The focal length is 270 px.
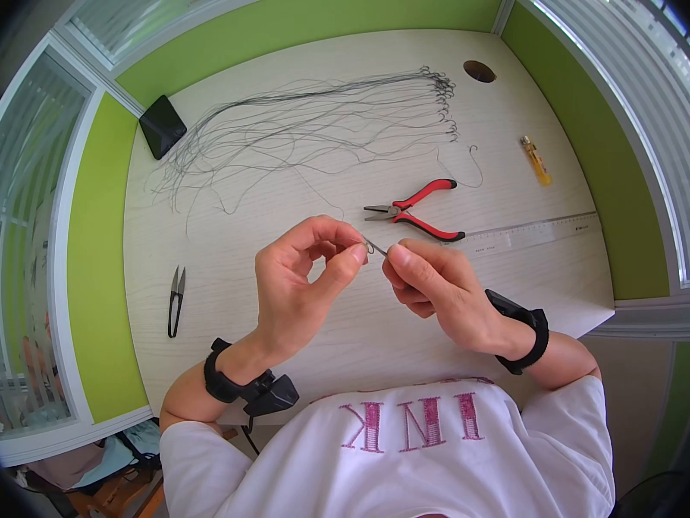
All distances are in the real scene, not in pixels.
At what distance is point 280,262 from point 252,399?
167mm

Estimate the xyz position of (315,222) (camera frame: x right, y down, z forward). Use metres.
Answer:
(-0.020, -0.025, 0.182)

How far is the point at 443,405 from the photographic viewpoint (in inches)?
8.12

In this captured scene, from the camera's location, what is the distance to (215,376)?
212 mm

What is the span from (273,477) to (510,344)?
22.3 cm

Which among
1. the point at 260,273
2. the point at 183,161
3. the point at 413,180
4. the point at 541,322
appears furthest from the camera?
the point at 183,161

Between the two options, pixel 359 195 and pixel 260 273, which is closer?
pixel 260 273

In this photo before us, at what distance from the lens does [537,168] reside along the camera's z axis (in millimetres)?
298

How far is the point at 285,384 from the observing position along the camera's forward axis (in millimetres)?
246

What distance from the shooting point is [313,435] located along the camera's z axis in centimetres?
19.6

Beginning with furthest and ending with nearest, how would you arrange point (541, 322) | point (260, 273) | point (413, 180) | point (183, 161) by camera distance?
1. point (183, 161)
2. point (413, 180)
3. point (541, 322)
4. point (260, 273)

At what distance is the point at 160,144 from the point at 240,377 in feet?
1.374

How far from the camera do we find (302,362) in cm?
30.2

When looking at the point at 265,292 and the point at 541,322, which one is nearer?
the point at 265,292

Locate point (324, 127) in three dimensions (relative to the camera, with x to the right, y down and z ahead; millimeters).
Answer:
(-29, -182, 336)

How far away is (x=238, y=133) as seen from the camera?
0.347 meters

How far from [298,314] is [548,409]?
0.900ft

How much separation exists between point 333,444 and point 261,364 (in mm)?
91

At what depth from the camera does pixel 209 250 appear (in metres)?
0.326

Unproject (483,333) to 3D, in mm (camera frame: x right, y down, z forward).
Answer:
(102, 55, 172)

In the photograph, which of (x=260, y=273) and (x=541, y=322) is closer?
(x=260, y=273)

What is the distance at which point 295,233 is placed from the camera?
0.591 ft

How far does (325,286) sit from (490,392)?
0.206m
